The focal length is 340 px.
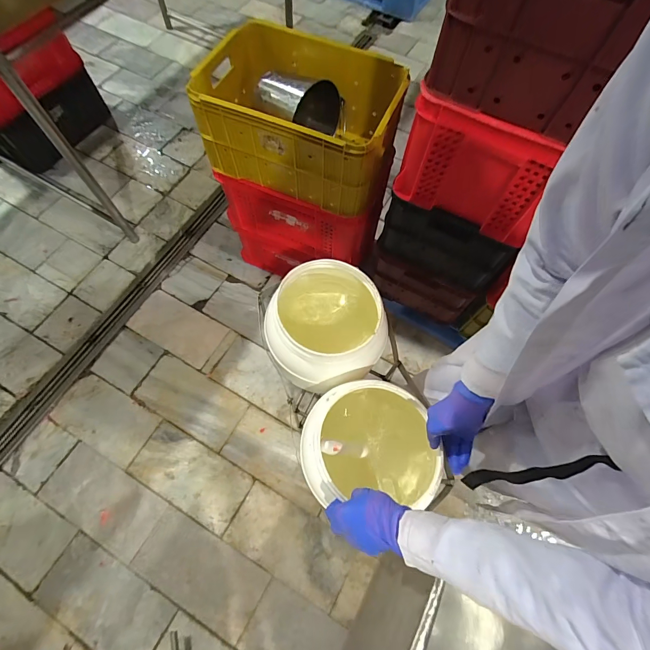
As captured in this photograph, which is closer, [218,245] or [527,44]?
[527,44]

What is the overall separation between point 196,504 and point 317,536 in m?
0.409

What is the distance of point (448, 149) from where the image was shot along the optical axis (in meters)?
0.706

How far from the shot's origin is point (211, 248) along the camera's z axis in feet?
5.052

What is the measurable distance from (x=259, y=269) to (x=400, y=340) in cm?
66.5

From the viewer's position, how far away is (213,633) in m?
1.001

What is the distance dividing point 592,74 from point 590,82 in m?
0.011

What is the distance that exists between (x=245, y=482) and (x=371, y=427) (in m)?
0.647

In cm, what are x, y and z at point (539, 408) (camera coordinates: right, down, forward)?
(27.0, 10.5, 43.2)

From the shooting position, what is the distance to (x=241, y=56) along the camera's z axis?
37.67 inches

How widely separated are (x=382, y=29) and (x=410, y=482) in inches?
104.52

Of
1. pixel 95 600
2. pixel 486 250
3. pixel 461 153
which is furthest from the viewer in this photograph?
pixel 95 600

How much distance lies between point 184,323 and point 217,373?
0.264m

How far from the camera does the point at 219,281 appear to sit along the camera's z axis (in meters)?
1.470

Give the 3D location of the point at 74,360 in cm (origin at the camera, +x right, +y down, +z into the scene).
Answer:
(-96.4, 13.6, 132.4)

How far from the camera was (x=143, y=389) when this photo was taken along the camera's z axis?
1272mm

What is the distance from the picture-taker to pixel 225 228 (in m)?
1.559

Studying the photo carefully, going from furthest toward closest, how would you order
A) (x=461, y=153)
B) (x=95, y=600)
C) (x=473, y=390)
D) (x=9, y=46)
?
(x=9, y=46)
(x=95, y=600)
(x=461, y=153)
(x=473, y=390)

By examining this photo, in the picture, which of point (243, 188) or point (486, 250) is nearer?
point (486, 250)

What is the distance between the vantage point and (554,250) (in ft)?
1.109

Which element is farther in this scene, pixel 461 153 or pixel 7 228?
pixel 7 228

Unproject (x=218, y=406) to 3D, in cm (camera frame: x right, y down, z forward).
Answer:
(-38.7, 29.8, 125.3)

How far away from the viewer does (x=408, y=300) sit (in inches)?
47.19
